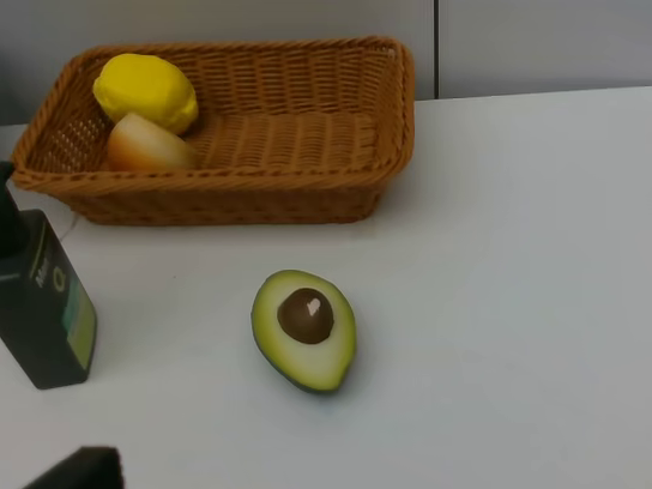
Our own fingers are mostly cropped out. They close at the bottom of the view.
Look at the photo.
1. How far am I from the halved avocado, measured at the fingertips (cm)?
33 cm.
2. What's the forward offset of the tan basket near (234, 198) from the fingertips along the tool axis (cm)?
42 cm.
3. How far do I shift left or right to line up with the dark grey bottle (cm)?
Left 19 cm.
